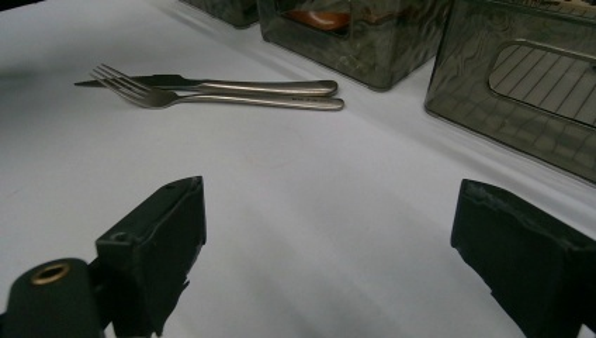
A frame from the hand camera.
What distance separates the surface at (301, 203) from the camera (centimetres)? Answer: 16.6
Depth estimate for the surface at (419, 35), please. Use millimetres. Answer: 223
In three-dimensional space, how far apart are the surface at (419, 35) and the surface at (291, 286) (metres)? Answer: 0.197
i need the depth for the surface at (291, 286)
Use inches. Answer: 5.3
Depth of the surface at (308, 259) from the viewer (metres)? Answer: 0.144
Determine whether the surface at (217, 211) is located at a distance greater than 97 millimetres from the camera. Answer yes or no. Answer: yes
